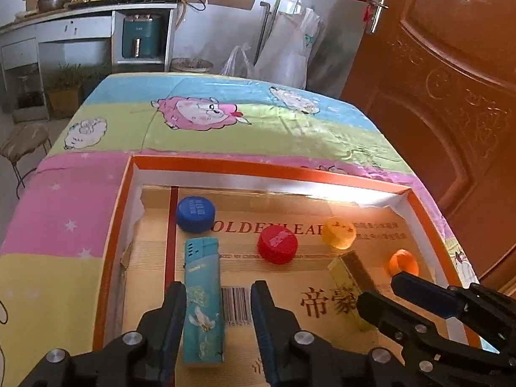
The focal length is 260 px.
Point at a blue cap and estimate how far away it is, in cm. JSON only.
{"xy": [196, 214], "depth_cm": 19.0}
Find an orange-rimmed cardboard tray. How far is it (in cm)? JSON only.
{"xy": [115, 231], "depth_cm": 15.7}
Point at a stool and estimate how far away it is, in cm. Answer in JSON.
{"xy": [24, 138], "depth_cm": 83.1}
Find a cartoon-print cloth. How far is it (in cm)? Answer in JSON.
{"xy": [223, 121], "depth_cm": 32.1}
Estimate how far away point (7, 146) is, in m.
0.784
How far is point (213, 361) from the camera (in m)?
0.125
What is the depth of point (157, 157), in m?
0.200
